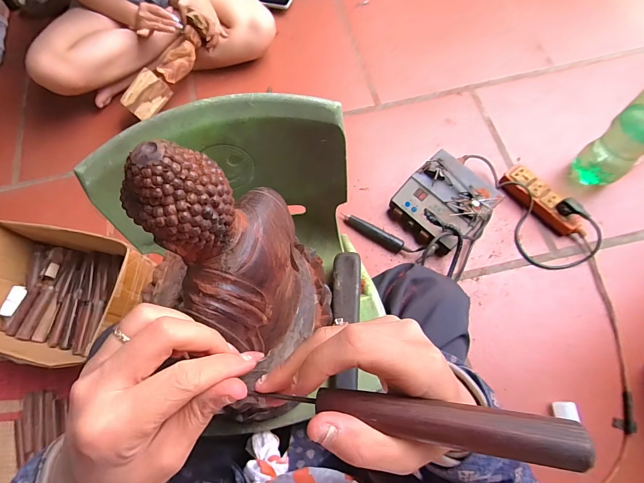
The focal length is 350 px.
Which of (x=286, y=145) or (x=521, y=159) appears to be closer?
(x=286, y=145)

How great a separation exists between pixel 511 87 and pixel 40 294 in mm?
1237

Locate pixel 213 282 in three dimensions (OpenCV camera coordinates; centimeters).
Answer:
(-6.9, 2.6, 21.5)

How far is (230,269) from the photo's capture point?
217 mm

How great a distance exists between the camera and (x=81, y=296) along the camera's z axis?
739 mm

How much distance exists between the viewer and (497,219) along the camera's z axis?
0.817m

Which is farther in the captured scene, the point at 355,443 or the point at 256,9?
the point at 256,9

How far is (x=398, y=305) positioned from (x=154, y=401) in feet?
1.388

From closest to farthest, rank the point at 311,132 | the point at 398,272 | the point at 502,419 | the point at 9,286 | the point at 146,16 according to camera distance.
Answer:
the point at 502,419 < the point at 311,132 < the point at 398,272 < the point at 9,286 < the point at 146,16

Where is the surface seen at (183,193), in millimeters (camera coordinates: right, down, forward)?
(-70, -24, 172)

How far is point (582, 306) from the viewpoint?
2.338 feet

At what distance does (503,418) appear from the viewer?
156mm

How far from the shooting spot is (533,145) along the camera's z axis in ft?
2.905

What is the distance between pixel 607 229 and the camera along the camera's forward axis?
86.1 cm

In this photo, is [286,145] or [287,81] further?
[287,81]

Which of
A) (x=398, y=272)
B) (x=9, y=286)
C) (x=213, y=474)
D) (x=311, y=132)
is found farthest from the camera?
(x=9, y=286)

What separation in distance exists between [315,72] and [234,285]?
0.927 meters

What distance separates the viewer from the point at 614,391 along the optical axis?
2.146ft

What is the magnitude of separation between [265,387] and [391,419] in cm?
6.7

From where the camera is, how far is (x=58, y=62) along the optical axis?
2.618 feet

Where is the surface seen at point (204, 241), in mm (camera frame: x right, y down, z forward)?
(-67, 0, 193)

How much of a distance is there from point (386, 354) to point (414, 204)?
65.8cm

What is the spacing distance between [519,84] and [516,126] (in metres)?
0.110
